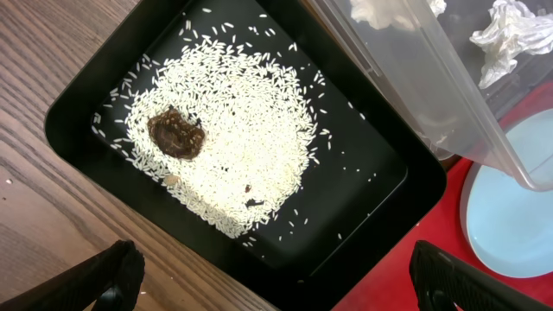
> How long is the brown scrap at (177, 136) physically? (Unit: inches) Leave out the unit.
1.8
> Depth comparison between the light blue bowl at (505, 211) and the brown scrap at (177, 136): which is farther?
light blue bowl
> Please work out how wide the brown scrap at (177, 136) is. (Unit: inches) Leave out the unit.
1.1
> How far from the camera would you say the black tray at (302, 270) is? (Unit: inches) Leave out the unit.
11.2
